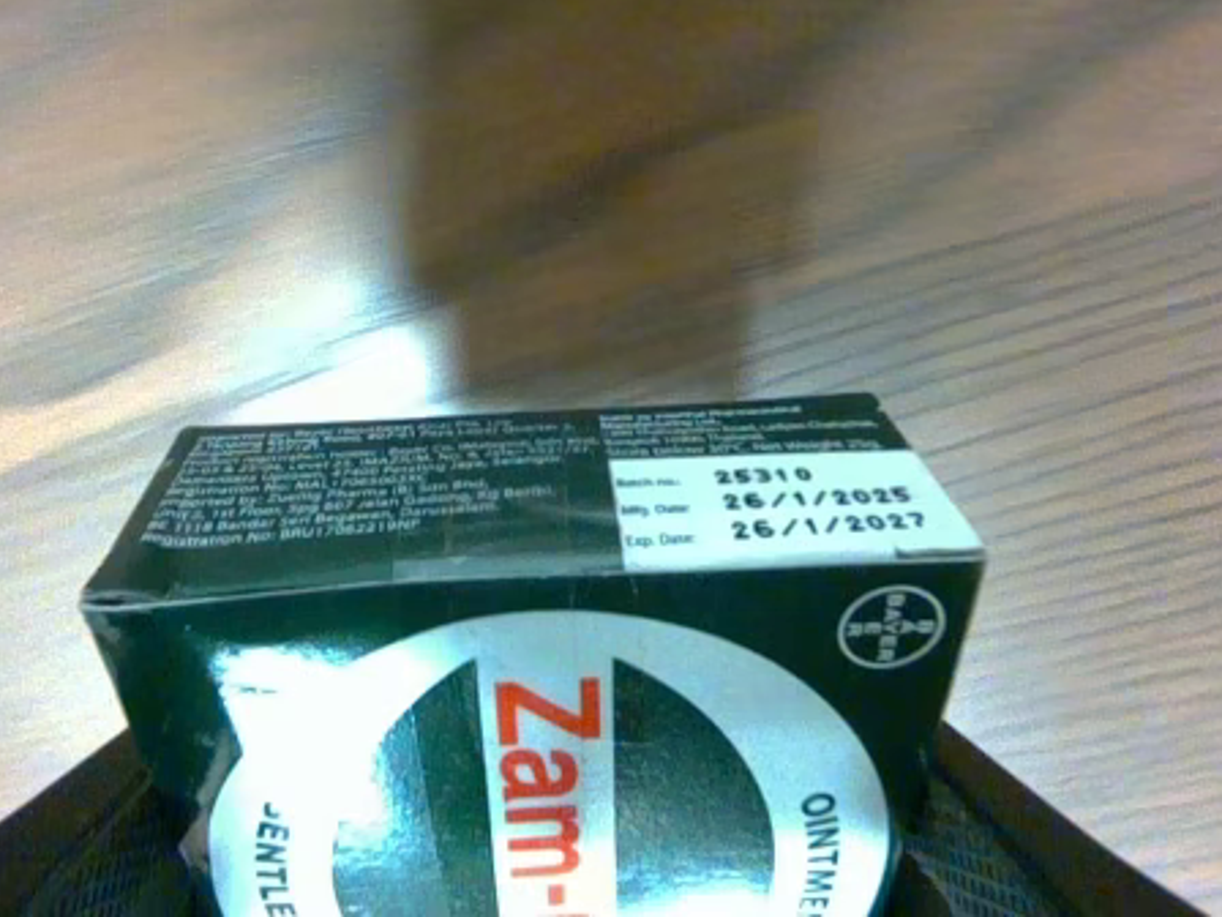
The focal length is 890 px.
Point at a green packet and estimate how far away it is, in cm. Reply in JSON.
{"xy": [530, 656], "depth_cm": 6.6}
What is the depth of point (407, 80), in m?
0.107
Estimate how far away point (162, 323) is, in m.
0.127
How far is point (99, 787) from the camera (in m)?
0.070
